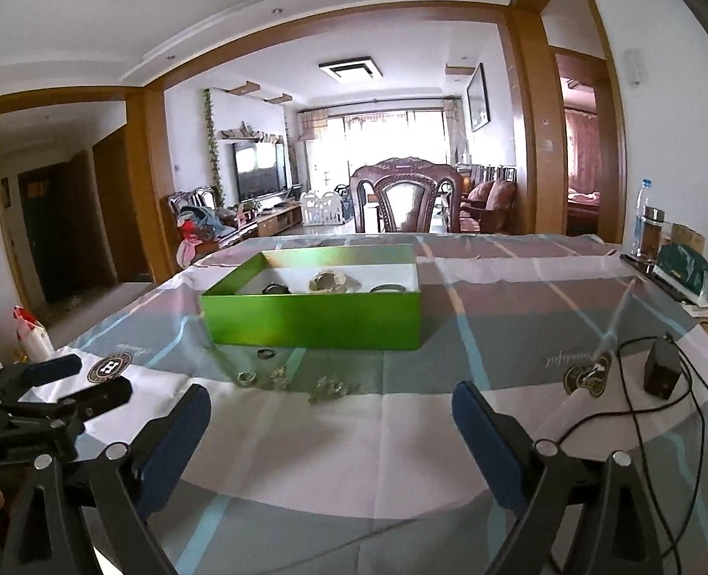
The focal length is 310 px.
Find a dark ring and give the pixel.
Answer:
(265,354)

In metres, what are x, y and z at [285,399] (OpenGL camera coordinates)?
(-0.067, -0.111, -0.287)

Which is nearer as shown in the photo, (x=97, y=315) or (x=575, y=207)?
(x=97, y=315)

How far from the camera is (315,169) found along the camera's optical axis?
19.209ft

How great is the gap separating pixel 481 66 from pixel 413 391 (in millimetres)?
4281

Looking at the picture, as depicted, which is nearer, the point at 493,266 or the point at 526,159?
the point at 493,266

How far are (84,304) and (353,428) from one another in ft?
13.670

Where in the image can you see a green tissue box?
(686, 275)

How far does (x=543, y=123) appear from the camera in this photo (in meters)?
1.715

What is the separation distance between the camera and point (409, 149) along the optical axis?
5.471 meters

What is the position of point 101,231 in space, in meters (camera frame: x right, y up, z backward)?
(-3.409, 0.813, -3.111)

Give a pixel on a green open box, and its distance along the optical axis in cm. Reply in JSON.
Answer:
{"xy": [312, 319], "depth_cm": 34.9}

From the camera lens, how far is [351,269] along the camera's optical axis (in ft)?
1.738

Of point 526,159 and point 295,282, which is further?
point 526,159

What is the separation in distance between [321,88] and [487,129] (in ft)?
9.631

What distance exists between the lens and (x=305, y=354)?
35.8 centimetres

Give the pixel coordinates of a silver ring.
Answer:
[246,377]

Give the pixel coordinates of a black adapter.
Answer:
(661,370)

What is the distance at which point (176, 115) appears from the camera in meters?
2.885

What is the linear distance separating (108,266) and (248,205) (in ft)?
7.350

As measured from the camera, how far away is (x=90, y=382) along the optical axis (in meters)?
0.297

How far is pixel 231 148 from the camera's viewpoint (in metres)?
3.962

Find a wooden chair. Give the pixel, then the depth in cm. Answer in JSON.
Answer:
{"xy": [406, 194], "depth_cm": 116.0}
